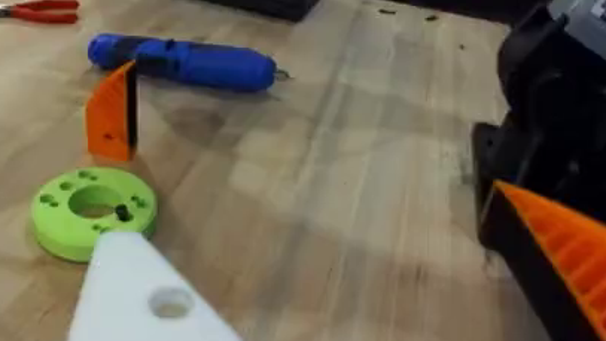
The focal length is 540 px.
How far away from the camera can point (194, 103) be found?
558 millimetres

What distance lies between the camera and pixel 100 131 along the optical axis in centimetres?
44.4

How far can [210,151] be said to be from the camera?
19.36 inches

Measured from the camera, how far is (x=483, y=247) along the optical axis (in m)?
0.448

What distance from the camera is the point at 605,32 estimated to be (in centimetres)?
40.6

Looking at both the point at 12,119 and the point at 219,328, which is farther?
the point at 12,119

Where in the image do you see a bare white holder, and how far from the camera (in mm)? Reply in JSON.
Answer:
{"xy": [145, 331], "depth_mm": 120}

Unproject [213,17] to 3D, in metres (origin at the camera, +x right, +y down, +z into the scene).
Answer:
(-0.128, -0.220, 0.768)

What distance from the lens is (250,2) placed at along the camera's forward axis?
0.793 meters

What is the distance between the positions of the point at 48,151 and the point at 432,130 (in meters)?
0.386

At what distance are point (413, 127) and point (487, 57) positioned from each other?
277 mm

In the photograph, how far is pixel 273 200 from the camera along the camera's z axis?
44.9 centimetres

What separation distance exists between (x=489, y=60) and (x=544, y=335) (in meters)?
0.495

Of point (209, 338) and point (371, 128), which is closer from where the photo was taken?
point (209, 338)

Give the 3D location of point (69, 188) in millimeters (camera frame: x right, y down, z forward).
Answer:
(-176, 13, 392)

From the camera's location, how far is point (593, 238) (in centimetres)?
19.4

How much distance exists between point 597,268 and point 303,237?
0.246 m
